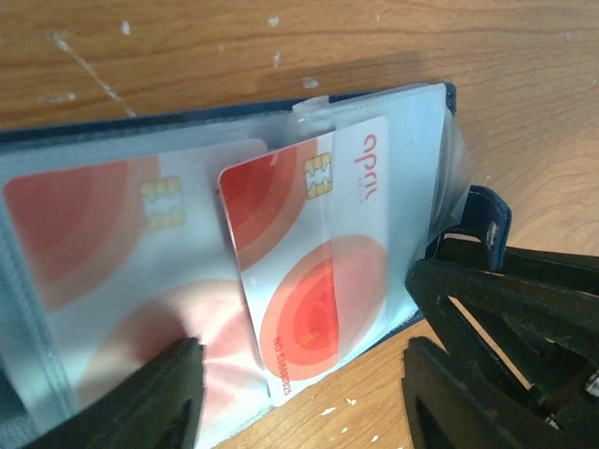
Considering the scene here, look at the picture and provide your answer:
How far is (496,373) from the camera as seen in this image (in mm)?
123

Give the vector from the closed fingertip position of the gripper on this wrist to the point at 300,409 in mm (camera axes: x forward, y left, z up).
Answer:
(52, 0, -40)

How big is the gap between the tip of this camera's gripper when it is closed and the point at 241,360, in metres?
0.021

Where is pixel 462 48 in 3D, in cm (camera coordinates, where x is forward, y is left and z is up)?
(13.3, -6.1, 6.5)

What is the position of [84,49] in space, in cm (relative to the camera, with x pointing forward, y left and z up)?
(7.2, 4.2, 3.5)

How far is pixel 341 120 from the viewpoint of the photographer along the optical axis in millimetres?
96

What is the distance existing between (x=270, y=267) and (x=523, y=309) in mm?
78

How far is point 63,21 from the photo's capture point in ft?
0.227

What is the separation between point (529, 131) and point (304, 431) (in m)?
0.175

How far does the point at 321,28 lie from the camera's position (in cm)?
9.9

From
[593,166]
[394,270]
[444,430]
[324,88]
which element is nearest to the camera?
[444,430]

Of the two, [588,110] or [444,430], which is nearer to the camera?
[444,430]

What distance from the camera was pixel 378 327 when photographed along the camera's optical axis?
14.4cm

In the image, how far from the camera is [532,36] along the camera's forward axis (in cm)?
15.4

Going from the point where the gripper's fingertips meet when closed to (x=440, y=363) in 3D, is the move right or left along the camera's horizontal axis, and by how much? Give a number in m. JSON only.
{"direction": "right", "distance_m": 0.028}

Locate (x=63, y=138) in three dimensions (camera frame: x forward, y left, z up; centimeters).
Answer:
(7.2, 4.6, 1.7)

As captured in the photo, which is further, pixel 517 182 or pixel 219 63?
pixel 517 182

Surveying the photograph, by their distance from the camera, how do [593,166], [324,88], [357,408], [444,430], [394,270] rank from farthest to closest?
[593,166]
[357,408]
[394,270]
[324,88]
[444,430]

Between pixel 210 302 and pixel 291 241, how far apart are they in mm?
27

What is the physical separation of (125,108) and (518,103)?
164 mm

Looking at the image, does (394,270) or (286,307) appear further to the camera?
(394,270)

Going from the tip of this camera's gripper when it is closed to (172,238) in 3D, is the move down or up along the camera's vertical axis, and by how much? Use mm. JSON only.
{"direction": "up", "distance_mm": 32}

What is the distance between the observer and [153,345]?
9.0 centimetres

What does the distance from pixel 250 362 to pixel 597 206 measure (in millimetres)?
285

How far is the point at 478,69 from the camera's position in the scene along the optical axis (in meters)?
0.141

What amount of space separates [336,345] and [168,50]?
0.339 feet

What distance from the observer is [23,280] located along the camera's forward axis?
2.77 inches
